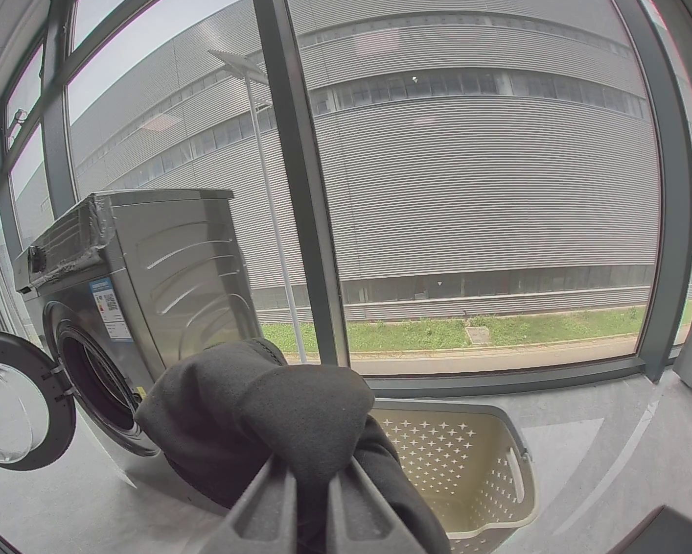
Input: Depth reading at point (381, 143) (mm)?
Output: approx. 748 millimetres
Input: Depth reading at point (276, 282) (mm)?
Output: approx. 947 millimetres
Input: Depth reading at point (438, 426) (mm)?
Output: approx. 472 millimetres
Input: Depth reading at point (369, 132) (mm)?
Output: approx. 747 millimetres
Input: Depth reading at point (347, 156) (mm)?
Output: approx. 767 millimetres
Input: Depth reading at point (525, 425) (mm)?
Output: approx. 712 millimetres
